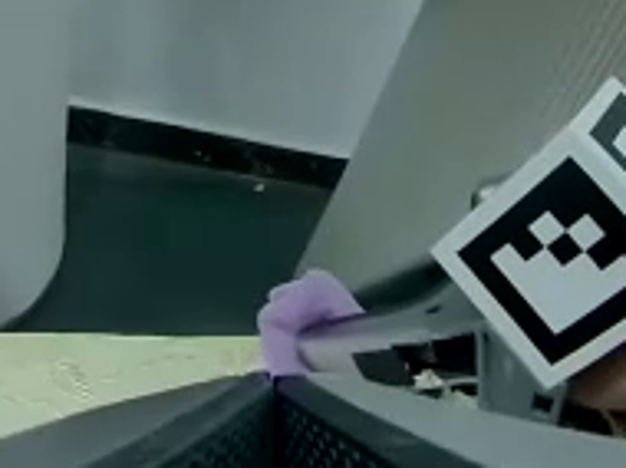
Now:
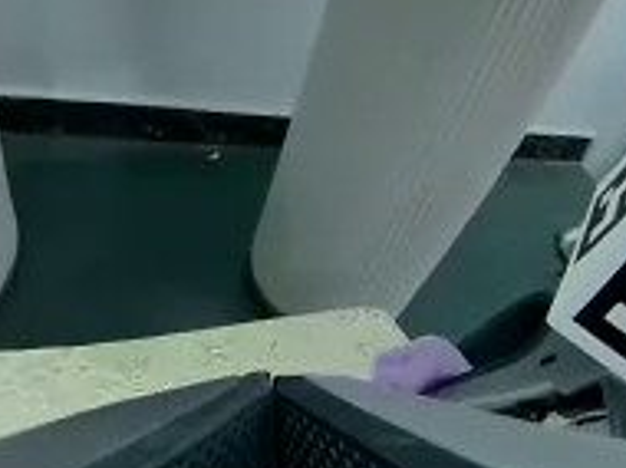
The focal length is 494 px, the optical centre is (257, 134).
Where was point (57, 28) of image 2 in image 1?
[127, 46]
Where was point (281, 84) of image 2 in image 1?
[343, 126]
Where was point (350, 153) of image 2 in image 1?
[413, 194]
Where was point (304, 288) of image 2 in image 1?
hidden
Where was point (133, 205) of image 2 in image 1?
[178, 228]
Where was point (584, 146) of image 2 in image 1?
hidden
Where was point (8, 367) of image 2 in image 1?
[105, 347]
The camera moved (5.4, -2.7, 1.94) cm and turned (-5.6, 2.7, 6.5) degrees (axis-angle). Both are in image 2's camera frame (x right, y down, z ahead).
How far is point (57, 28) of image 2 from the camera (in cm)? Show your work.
Match in image 1: (127, 46)
Lens distortion: too large to triangulate
Estimated depth ≈ 85.1 cm
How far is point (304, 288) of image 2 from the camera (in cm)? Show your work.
Match in image 1: hidden, so can't triangulate
Estimated depth ≈ 71.6 cm
